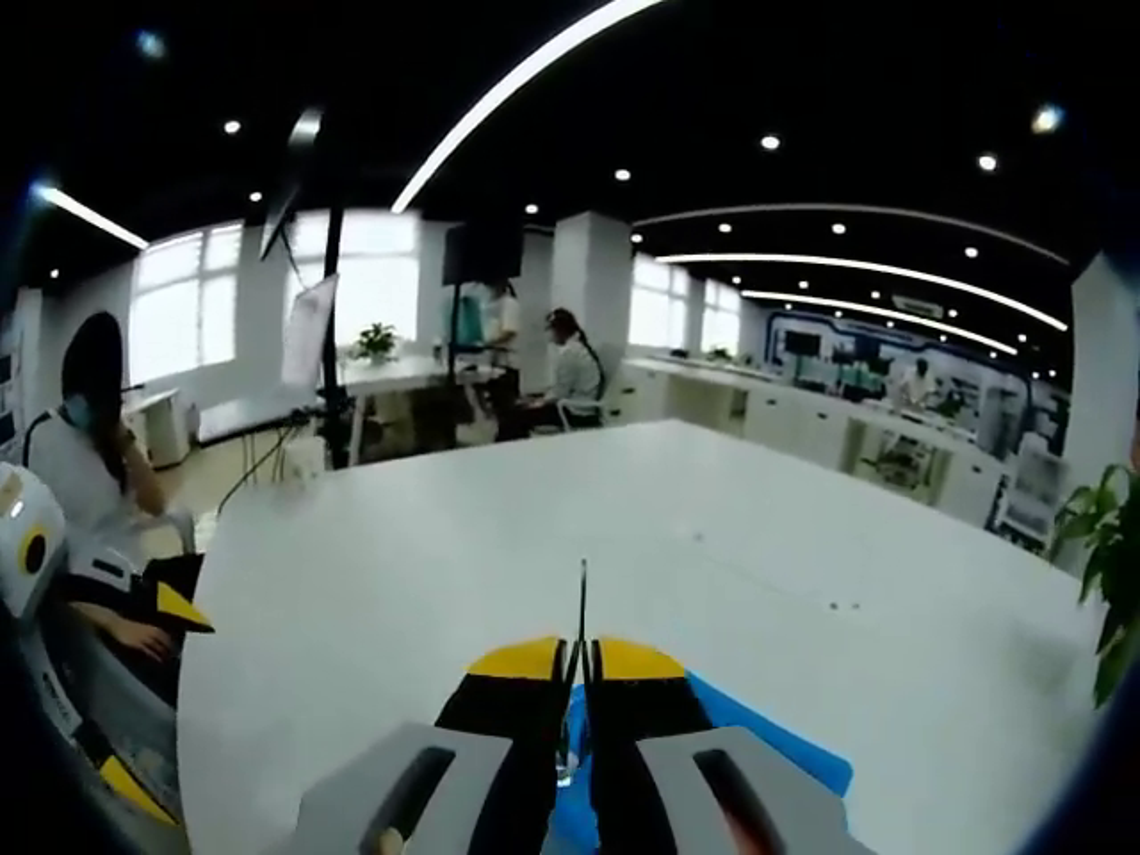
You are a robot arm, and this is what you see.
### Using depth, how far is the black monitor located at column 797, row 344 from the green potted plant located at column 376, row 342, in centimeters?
532.6 cm

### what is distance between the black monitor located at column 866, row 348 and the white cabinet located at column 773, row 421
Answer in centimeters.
360.7 cm

